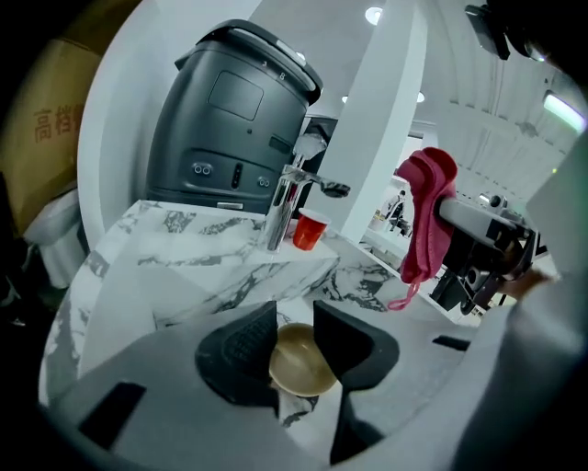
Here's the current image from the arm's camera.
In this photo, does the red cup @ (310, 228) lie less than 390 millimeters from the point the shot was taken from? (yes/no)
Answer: yes
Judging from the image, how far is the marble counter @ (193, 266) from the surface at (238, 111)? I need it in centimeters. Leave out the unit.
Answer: 45.0
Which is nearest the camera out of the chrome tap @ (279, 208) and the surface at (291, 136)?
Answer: chrome tap @ (279, 208)
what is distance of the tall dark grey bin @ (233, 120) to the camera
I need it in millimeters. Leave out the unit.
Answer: 333
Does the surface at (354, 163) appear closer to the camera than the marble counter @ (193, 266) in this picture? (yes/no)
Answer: no
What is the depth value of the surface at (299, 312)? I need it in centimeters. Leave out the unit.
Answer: 30.1
